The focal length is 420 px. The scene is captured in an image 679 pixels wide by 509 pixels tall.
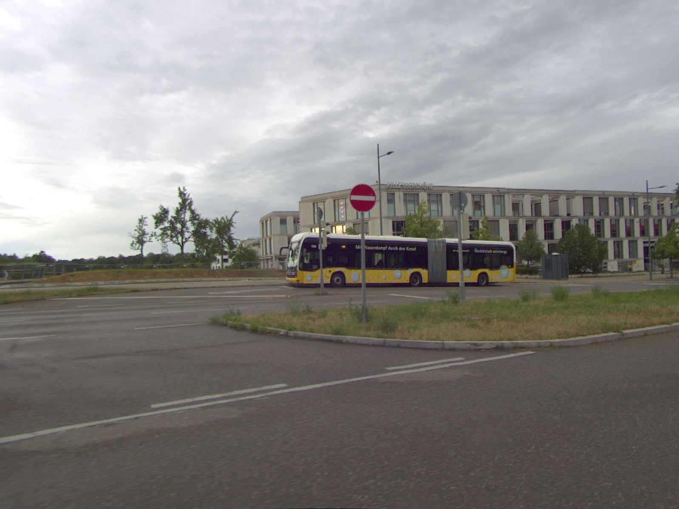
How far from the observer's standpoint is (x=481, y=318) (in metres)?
9.33

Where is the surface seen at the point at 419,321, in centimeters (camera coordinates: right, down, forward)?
(172, 139, 906)

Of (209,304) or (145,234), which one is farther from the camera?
(145,234)

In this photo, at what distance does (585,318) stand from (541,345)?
2.55 meters

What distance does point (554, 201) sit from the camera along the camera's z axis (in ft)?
264

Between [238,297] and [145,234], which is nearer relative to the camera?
[238,297]

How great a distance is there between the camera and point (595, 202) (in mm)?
79398

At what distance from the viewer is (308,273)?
84.6 ft

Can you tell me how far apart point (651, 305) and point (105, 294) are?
835 inches

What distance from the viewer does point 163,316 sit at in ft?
37.1

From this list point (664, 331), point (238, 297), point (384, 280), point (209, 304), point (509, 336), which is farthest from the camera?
point (384, 280)

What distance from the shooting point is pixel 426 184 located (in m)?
64.5

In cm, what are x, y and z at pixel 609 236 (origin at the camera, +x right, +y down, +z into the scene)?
(5115, -336, 8067)

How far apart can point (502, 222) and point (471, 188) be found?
8.27 m

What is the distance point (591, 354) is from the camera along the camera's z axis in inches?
271

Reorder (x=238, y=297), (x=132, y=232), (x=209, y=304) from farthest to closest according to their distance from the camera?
(x=132, y=232), (x=238, y=297), (x=209, y=304)

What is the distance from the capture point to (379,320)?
7926 mm

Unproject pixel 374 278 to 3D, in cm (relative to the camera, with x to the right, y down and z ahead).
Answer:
(228, 153, 2778)

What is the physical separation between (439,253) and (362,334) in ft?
75.6

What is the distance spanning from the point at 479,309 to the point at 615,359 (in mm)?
4367

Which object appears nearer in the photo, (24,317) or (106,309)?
(24,317)

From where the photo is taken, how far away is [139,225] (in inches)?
1622

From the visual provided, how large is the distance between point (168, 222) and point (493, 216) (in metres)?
53.6
